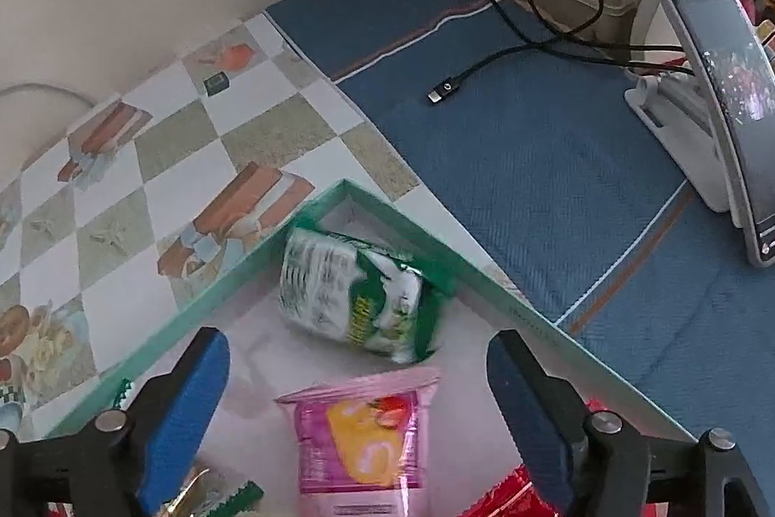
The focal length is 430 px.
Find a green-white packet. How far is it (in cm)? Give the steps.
Location: (371, 297)
Opposite edges: (281, 271), (436, 319)
Apparent size = sqrt((436 - 281)^2 + (319 - 271)^2) = 162 px
Real size ≈ 7.2 cm
Depth = focal length * real size / apparent size = 430 * 7.2 / 162 = 19.1 cm
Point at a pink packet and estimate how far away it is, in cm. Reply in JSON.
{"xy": [359, 431], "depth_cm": 13.9}
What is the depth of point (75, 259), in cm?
26.1
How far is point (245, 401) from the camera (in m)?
0.19
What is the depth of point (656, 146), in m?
0.22
